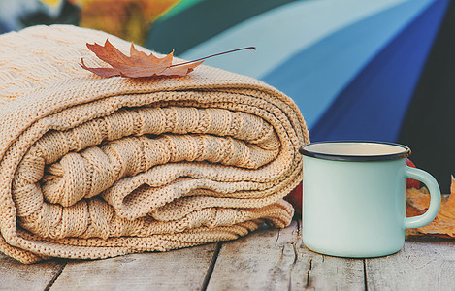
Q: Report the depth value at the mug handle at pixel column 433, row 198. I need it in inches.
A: Approximately 24.9 in.
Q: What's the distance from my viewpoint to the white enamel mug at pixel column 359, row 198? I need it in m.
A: I'd estimate 0.618 m.
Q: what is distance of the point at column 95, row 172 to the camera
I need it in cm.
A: I'd say 61.0 cm.
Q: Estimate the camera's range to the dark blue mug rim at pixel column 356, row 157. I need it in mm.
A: About 611 mm.
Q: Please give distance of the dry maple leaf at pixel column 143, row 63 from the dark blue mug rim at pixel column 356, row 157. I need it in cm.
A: approx 18.5 cm
